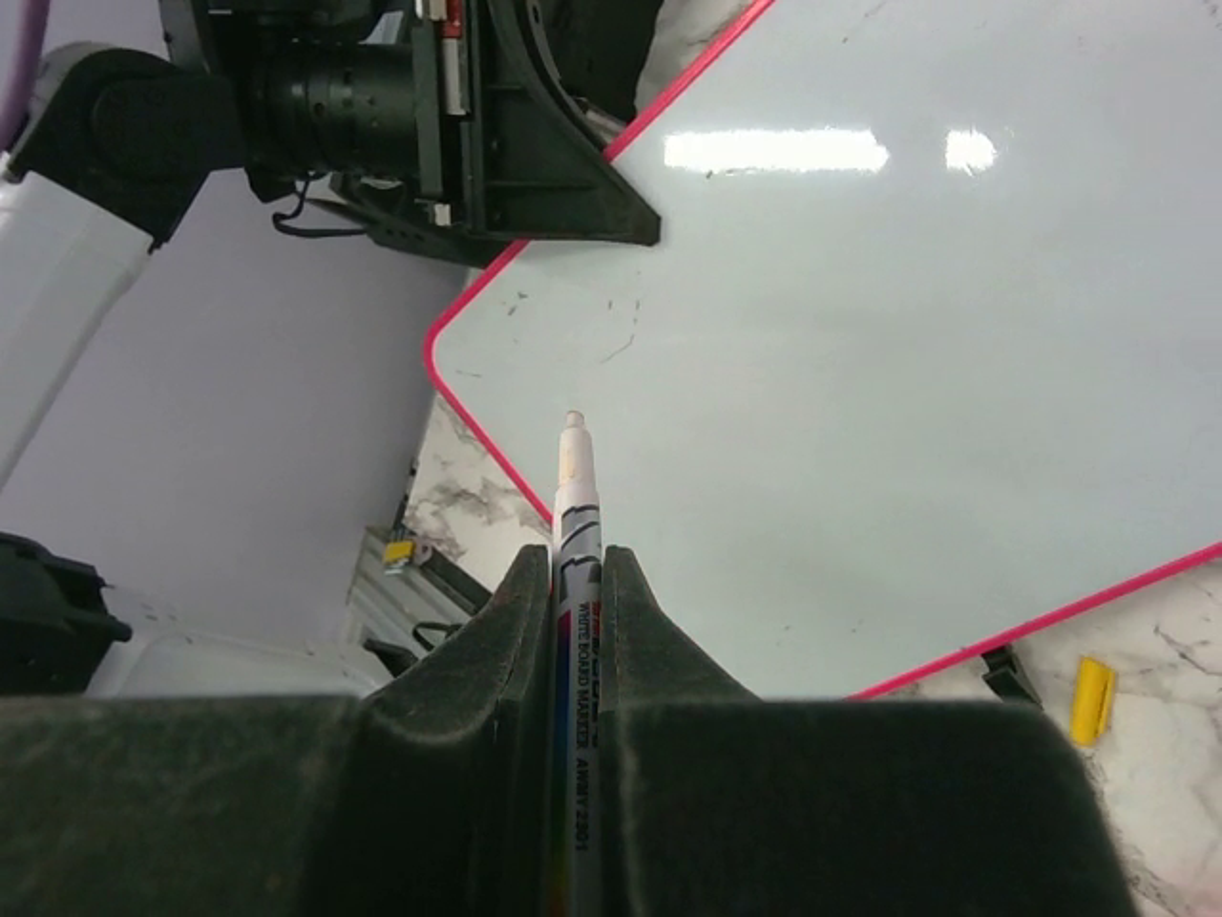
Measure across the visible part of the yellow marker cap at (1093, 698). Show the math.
Physical span ≈ 3.9 cm
Opposite edges: (1086, 743), (1099, 662)
Apparent span = √((1099 - 1086)² + (743 - 662)²) = 82 px
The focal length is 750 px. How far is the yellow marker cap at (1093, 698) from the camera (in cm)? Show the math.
Depth = focal length · physical span / apparent span = 750 · 3.9 / 82 = 35.7 cm
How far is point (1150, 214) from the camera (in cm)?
27.0
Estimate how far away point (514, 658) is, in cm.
8.9
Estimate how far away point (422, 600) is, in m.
0.765
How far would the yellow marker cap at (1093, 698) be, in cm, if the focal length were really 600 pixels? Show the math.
Depth = focal length · physical span / apparent span = 600 · 3.9 / 82 = 28.5 cm
